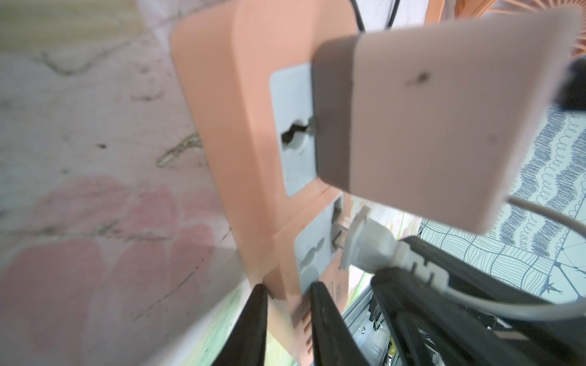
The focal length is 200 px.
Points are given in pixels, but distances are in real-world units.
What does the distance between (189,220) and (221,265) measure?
2.8 cm

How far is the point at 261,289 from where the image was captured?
88 mm

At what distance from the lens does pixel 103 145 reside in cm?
5.2

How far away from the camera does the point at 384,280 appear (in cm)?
8.0

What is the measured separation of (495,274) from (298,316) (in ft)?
2.404

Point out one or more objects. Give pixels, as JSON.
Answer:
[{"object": "power strip", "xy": [228, 126]}]

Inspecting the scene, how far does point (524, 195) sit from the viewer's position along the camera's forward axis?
498mm

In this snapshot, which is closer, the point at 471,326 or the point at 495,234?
the point at 471,326

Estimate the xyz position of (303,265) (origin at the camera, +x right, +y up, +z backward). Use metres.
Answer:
(0.006, -0.033, -0.084)

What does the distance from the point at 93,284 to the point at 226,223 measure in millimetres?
42

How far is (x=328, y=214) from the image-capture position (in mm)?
86

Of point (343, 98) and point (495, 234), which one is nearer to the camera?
point (343, 98)

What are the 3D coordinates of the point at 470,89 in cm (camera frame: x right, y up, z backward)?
(3.4, 1.5, -3.8)

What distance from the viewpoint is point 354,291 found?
0.261 m

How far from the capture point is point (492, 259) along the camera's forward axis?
1.792 feet

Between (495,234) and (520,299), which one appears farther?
(495,234)

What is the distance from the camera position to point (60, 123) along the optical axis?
0.046 m

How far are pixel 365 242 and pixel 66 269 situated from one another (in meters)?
0.092
